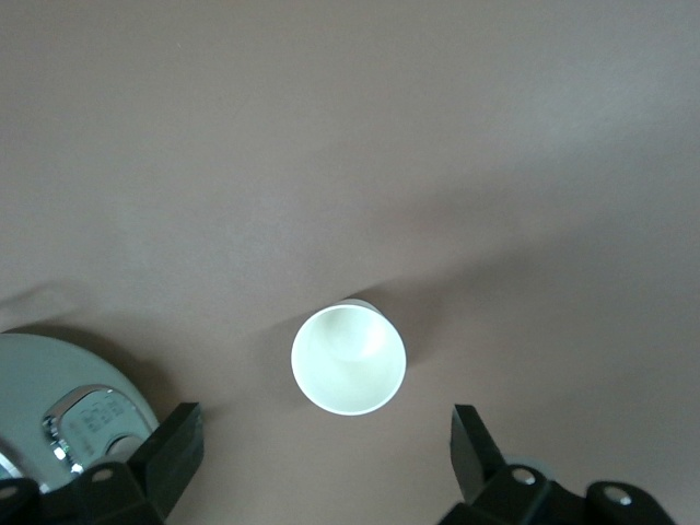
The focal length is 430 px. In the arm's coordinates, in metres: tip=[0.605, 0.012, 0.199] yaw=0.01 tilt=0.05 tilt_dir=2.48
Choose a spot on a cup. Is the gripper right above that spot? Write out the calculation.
Cup: at (348, 352)
Spot straight below the gripper: (350, 327)
Gap right in the image ≈ -0.001 m
Gap up in the image ≈ -0.022 m
Image right, in the arm's axes = (cos(yaw), sin(yaw)) = (cos(0.01), sin(0.01)) = (1.000, 0.010)
Image up, in the arm's axes = (-sin(yaw), cos(yaw)) = (-0.010, 1.000)
Move = gap right × image right + gap up × image up = -0.001 × (1.000, 0.010) + (-0.022) × (-0.010, 1.000) = (-0.001, -0.022) m
Goal = tip + move = (0.605, 0.012) + (-0.001, -0.022) = (0.604, -0.010) m
Length of the move = √((-0.001)² + (-0.022)²) = 0.022 m
Lined up (within 0.02 m)? 0.022 ≥ 0.02, so no
